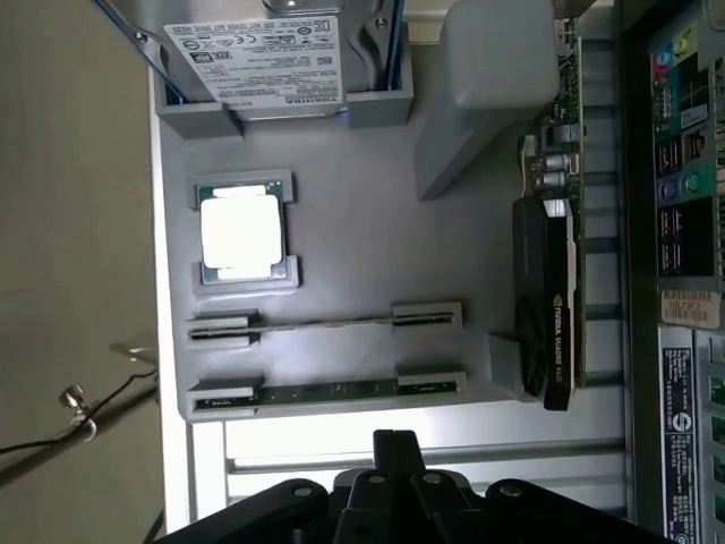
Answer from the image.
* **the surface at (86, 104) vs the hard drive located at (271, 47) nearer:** The hard drive located at (271, 47)
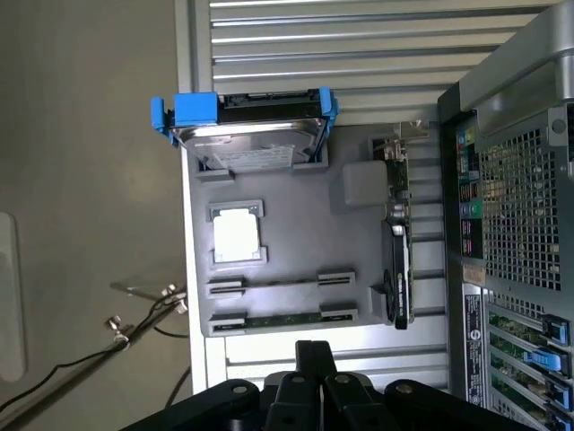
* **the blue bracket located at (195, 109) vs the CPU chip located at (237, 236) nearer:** The blue bracket
